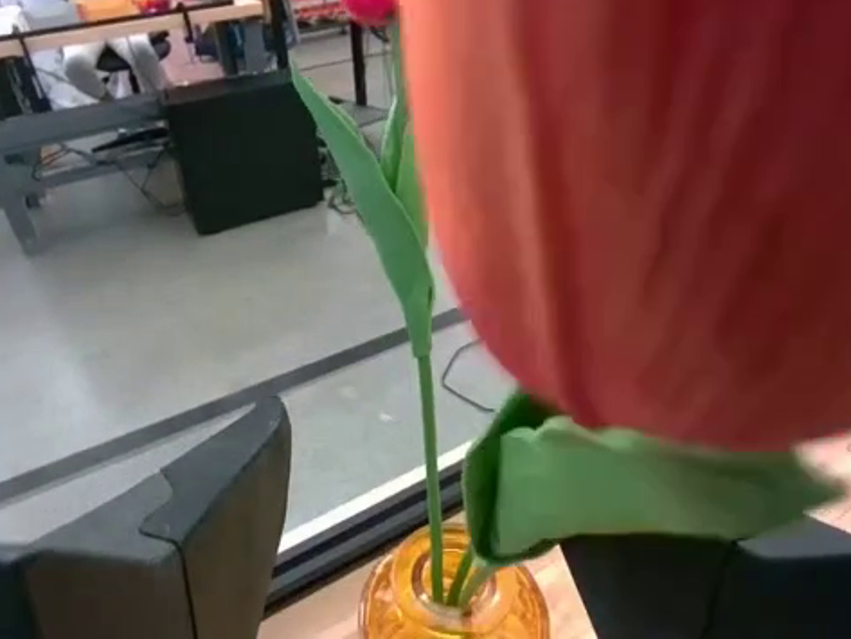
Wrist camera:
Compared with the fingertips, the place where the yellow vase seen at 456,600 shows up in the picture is lower.
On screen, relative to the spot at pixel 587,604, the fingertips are higher.
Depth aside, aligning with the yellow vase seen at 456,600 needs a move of 24 mm right and 113 mm down.
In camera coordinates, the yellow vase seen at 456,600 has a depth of 212 mm.
